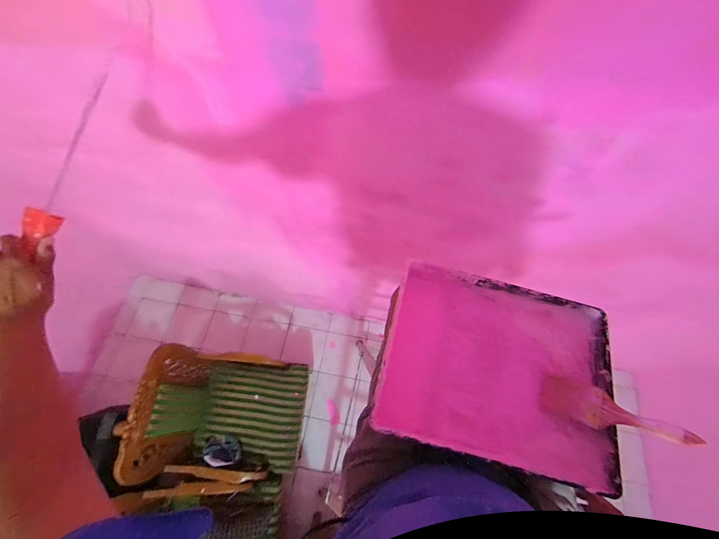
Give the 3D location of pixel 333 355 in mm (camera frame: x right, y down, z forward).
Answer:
(-200, 658, 2368)

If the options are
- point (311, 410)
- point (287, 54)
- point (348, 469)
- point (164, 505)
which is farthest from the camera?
point (311, 410)

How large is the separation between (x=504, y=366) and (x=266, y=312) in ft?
7.02

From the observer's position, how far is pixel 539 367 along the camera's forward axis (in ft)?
1.68

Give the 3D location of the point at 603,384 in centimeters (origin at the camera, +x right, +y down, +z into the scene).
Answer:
(38.3, 18.0, 48.6)

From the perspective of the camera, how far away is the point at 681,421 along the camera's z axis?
102.0 cm

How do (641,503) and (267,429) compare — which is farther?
(267,429)

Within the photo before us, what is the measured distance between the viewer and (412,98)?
2.591 feet

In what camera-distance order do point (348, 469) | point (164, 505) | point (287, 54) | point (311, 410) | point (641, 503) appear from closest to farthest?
1. point (348, 469)
2. point (287, 54)
3. point (641, 503)
4. point (164, 505)
5. point (311, 410)

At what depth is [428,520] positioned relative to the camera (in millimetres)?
466

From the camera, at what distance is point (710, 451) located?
0.94 metres

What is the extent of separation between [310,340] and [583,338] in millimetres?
2053

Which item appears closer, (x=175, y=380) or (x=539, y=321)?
(x=539, y=321)

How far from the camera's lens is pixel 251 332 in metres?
2.40

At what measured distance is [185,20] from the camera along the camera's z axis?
0.59 meters

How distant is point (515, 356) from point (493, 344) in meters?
0.04

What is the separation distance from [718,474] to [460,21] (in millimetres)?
1359

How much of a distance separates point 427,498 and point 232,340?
2.23 meters

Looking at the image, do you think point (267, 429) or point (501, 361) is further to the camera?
point (267, 429)

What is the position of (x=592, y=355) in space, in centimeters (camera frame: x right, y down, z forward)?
(38.4, 14.1, 51.0)

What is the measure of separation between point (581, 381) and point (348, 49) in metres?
0.76

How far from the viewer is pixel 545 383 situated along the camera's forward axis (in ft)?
1.64

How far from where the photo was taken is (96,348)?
7.043 ft
